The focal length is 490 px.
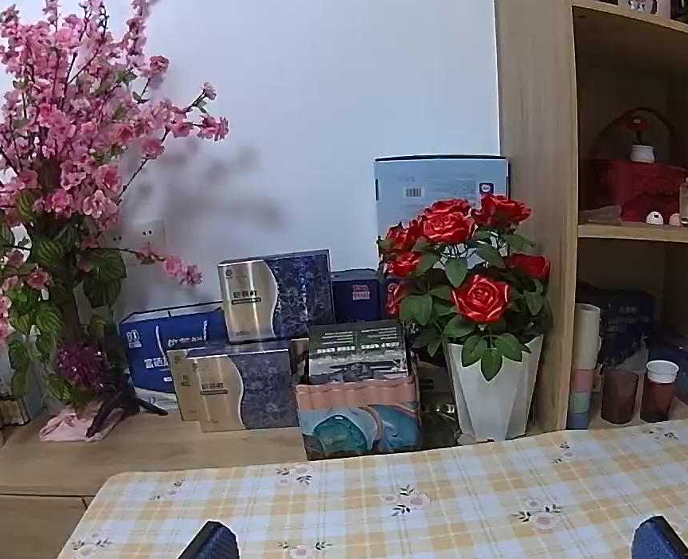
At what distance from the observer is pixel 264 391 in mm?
920

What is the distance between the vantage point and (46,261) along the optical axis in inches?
34.70

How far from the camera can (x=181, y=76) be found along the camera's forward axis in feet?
3.38

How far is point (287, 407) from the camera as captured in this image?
36.43 inches

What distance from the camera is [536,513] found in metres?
0.54

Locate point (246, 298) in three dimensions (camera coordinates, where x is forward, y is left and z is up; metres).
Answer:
(0.929, 0.187, -0.031)

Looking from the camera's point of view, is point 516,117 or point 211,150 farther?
point 211,150

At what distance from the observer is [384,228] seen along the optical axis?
3.265ft

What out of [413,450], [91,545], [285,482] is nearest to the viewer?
[91,545]

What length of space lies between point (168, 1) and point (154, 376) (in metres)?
0.89

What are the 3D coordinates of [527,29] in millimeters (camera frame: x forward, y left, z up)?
(783, -308, 481)

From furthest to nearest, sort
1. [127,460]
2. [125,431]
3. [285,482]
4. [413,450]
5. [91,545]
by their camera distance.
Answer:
1. [125,431]
2. [127,460]
3. [413,450]
4. [285,482]
5. [91,545]

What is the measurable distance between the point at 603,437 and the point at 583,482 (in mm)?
154

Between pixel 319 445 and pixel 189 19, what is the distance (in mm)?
984

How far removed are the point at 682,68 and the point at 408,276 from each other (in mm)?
764

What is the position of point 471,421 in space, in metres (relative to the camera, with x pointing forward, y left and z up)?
(0.795, -0.218, -0.242)

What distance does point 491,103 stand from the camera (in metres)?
1.01

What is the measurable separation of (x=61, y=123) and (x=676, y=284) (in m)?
1.33

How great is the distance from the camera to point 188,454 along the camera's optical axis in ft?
2.82

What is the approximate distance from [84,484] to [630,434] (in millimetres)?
1008

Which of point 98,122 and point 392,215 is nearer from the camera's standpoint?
point 98,122

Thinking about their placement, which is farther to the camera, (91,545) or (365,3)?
(365,3)

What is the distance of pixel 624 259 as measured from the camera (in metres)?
1.01
